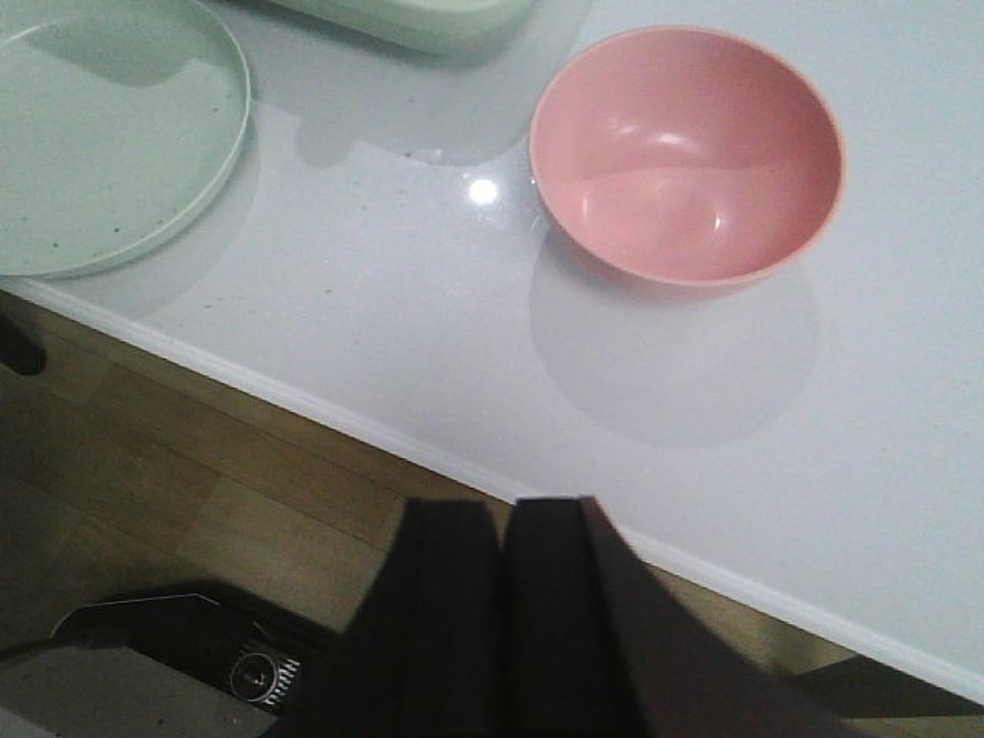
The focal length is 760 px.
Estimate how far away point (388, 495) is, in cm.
114.7
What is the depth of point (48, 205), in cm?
37.9
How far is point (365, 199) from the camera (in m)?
0.386
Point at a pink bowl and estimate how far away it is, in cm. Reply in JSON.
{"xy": [684, 154], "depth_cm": 38.1}
